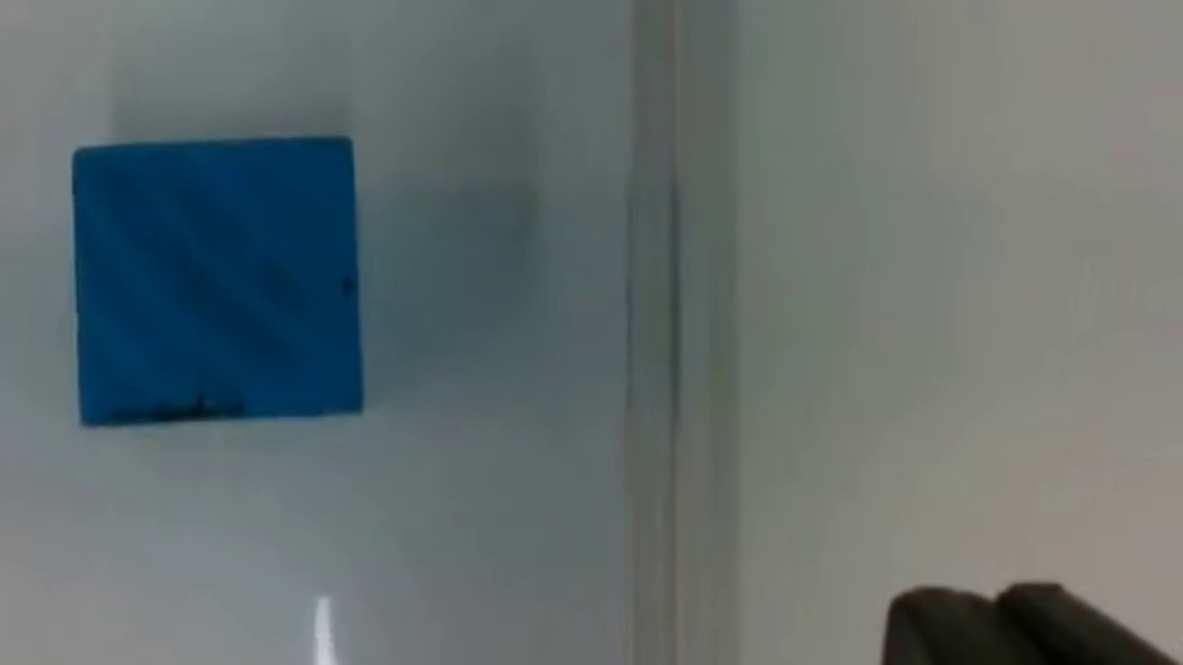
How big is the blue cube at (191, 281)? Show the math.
Physical size ≈ 4.7 cm
Opposite edges: (77, 286), (356, 275)
Size in the image = √((356 - 77)² + (286 - 275)²) = 279 px
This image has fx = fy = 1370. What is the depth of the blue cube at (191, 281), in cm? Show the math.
Distance = focal length × physical size / size in the image = 1370 × 4.7 / 279 = 23.1 cm
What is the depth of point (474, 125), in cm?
29.4
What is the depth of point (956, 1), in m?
0.306
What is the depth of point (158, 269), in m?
0.236
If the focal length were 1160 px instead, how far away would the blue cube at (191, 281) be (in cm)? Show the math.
Distance = focal length × physical size / size in the image = 1160 × 4.7 / 279 = 19.5 cm
